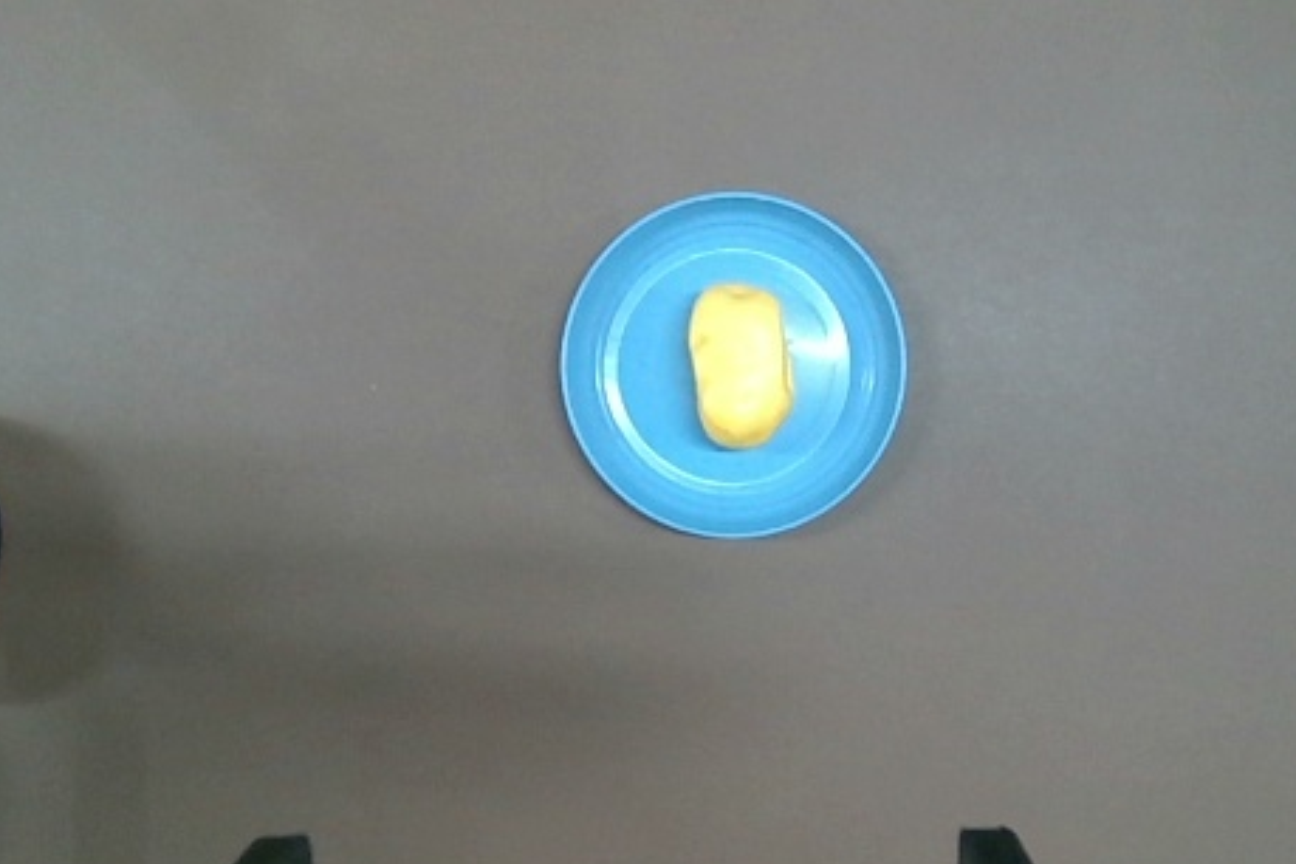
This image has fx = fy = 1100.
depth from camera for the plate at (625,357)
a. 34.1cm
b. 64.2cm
b
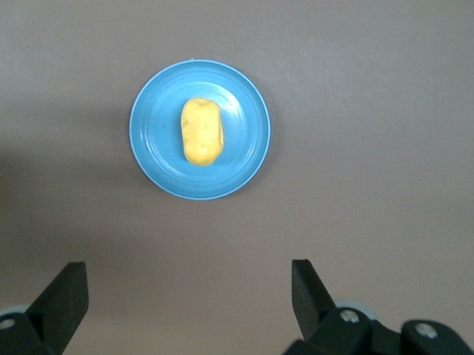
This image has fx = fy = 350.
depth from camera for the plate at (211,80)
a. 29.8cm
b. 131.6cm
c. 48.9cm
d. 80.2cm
c
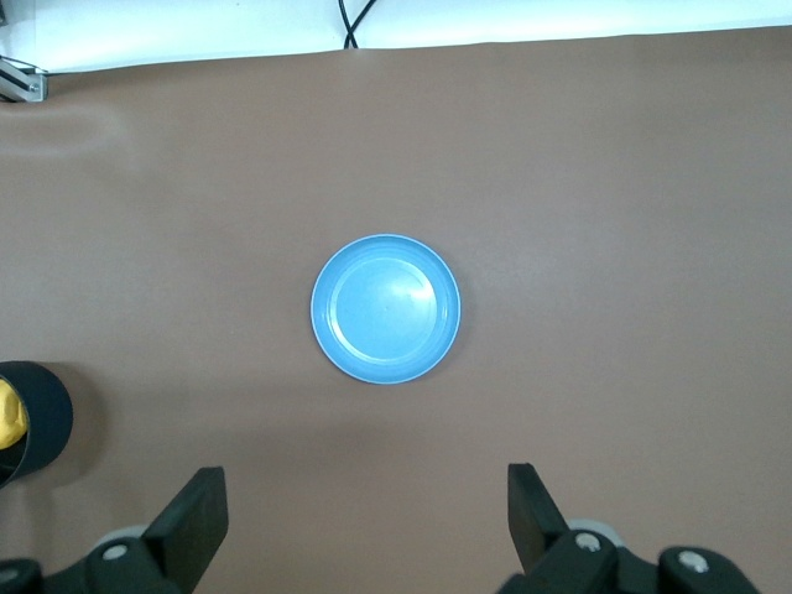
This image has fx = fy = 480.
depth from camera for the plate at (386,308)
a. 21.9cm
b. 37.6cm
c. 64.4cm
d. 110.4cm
c
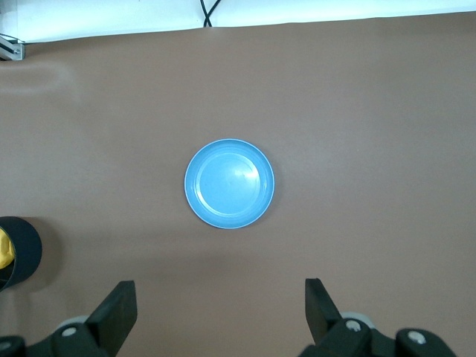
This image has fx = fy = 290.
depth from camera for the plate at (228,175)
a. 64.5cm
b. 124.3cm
a
